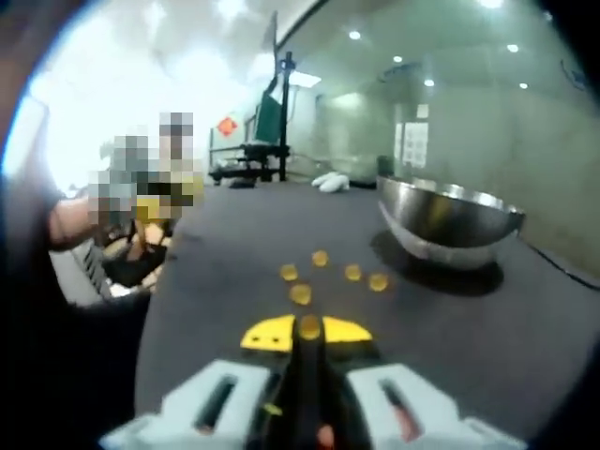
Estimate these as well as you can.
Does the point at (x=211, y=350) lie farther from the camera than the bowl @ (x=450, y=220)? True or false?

False.

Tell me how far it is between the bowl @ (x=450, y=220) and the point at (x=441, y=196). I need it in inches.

0.9 in.

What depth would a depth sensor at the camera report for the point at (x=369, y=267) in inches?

7.9 in.

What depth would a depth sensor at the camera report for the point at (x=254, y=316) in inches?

5.2 in.

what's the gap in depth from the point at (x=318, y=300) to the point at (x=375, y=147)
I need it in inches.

25.8 in.

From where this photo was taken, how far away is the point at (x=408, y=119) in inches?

23.8 in.

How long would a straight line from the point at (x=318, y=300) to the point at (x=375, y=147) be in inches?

32.7 in.

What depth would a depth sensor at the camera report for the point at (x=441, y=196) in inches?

5.0 in.

